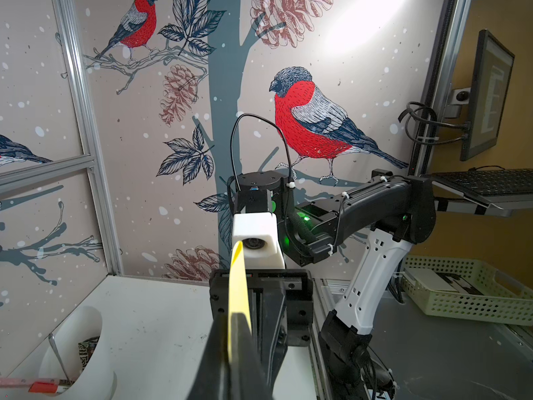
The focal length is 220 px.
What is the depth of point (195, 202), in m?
0.79
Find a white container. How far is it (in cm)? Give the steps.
Pixel: (81, 327)
Endpoints: (58, 353), (109, 353)
Size in the image = 109 - 58 = 51 px
Actual size: about 10.2 cm
Distance = focal length * actual size / size in the image = 220 * 10.2 / 51 = 44.0 cm
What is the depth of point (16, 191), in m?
0.58
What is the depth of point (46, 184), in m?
0.66
